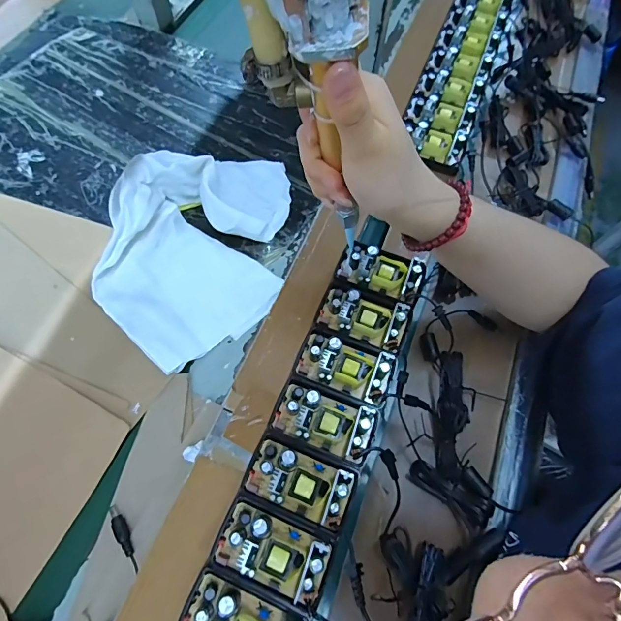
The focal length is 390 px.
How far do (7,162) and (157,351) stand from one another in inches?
13.36

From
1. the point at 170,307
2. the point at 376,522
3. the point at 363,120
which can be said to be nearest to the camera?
the point at 363,120

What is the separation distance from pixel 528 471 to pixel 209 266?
0.366 metres

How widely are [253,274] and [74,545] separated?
29.3cm

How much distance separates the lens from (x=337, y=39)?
0.171 metres

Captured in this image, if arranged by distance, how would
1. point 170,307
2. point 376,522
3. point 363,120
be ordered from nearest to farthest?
point 363,120, point 376,522, point 170,307

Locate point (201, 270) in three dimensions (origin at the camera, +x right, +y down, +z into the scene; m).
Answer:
(-0.118, -0.043, 0.417)

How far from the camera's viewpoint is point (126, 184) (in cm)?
40.7

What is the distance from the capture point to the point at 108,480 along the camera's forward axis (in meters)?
0.345

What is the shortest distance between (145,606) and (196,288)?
27.0 centimetres

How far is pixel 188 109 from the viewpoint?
1.739 feet

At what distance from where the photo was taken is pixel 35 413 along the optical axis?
0.357 meters

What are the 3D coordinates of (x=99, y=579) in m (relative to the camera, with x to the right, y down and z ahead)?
(-0.168, 0.214, 0.310)

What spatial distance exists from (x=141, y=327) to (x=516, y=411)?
37.1 centimetres

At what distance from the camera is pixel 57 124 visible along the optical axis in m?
0.512

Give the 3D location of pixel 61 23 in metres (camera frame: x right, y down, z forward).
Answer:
(-0.385, -0.443, 0.600)

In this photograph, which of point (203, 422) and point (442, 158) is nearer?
point (203, 422)

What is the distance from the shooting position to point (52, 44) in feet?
1.871

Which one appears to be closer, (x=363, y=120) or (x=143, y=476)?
(x=363, y=120)

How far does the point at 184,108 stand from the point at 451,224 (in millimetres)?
438

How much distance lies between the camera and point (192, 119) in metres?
0.524

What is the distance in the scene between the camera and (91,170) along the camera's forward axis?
48.3 centimetres

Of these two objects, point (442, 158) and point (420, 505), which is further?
point (442, 158)
